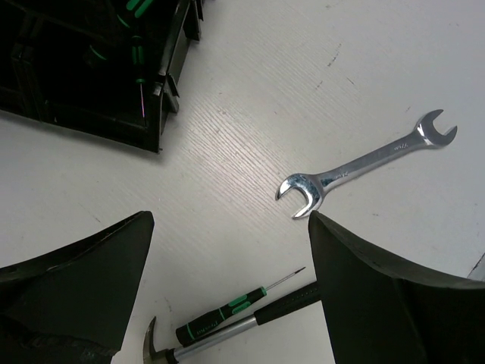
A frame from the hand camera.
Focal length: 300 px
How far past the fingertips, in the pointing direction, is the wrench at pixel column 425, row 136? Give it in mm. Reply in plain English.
181 millimeters in the pointing direction.
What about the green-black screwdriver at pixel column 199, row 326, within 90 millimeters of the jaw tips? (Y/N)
N
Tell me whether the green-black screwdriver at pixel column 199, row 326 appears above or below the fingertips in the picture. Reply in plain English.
In the picture, the green-black screwdriver at pixel column 199, row 326 is below the fingertips.
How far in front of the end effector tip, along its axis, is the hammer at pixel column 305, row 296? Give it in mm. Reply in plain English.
About 24 millimeters along the axis.
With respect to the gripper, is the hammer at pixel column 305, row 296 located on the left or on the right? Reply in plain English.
The answer is right.
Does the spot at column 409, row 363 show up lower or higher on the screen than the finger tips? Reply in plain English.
The spot at column 409, row 363 is lower in the picture.
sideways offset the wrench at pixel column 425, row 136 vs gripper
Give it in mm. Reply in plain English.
That's 218 millimeters to the right.
